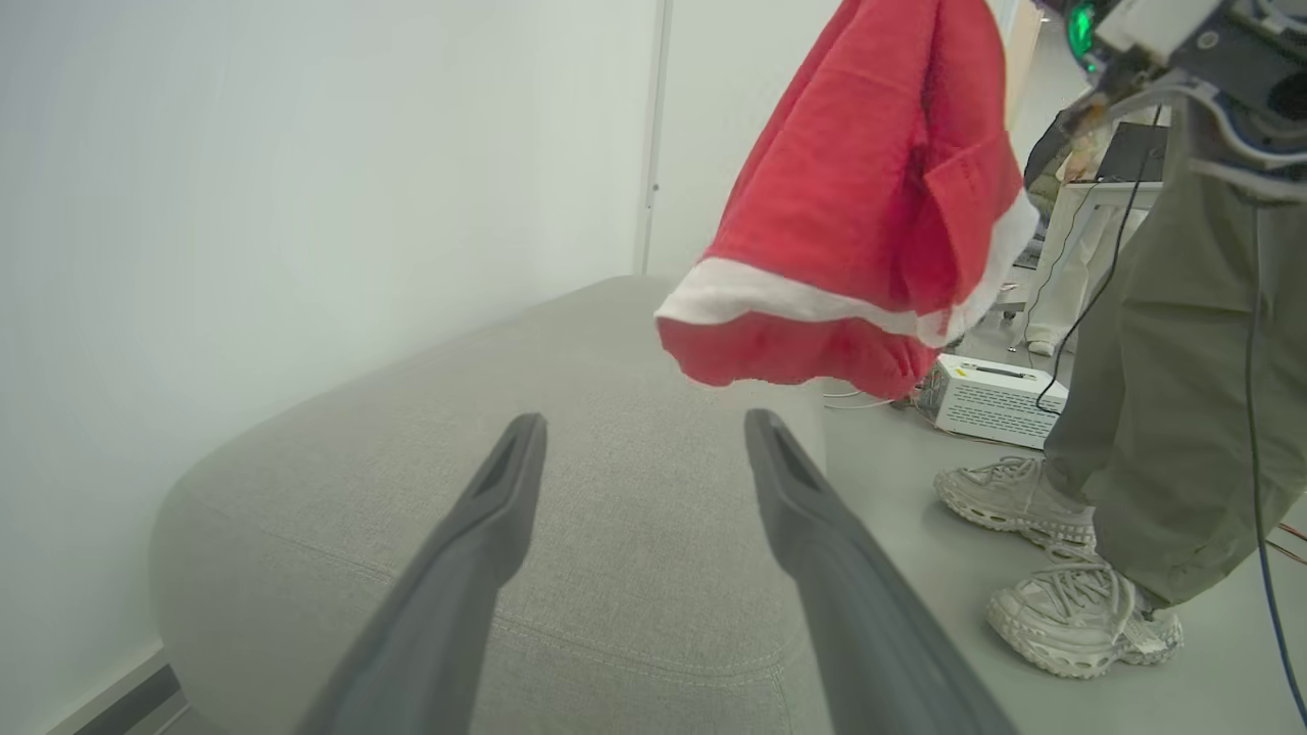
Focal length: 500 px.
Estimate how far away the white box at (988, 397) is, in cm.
130.9
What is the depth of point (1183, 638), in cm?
71.5
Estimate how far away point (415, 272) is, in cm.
79.5
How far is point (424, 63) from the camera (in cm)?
68.8
